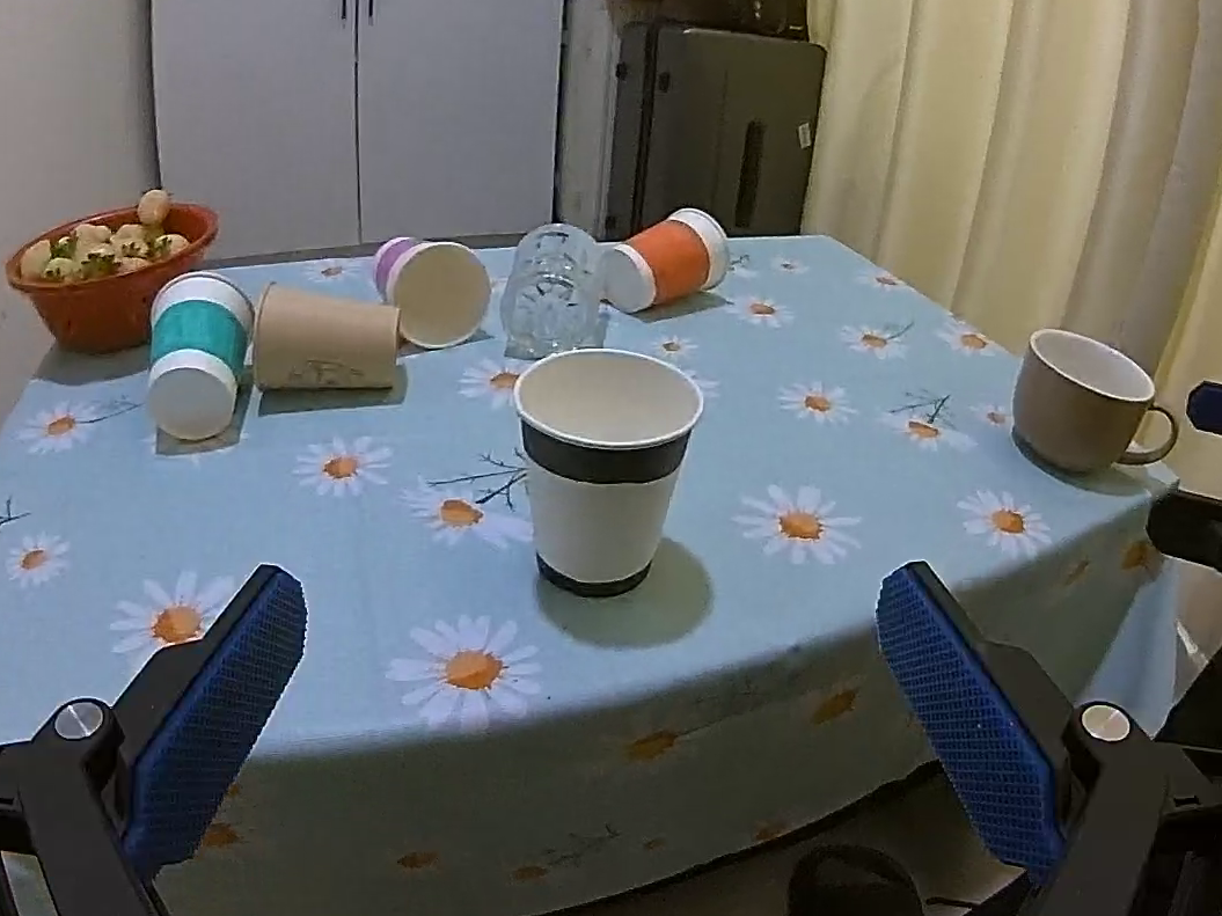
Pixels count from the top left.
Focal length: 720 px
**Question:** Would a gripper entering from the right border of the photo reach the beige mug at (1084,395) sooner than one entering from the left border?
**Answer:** yes

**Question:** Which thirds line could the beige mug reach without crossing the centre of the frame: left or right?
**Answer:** right

